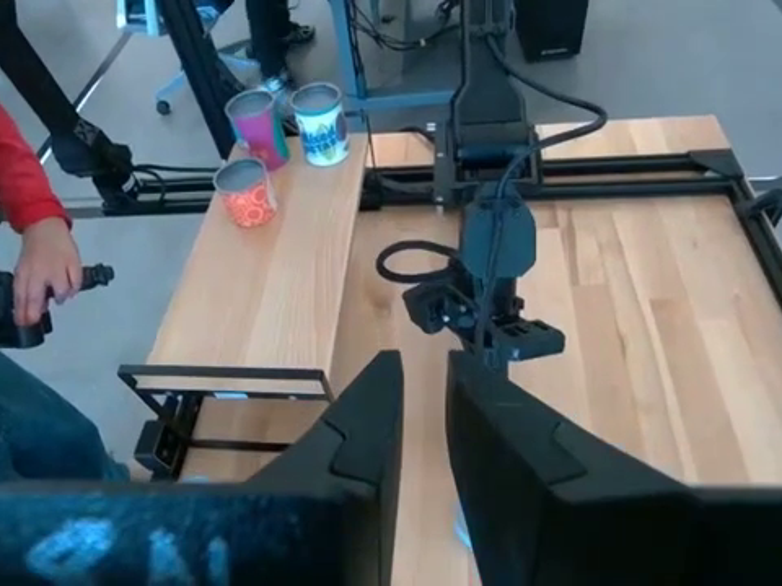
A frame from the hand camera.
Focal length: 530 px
Quick question, how long is the blue-and-white can (mm)? Tell me briefly.
About 104 millimetres, I think.
Is the blue-and-white can's width under 40 millimetres?
no
Distance of the blue-and-white can from the lens (mm)? Answer in a sentence.
It's roughly 660 millimetres from the lens.
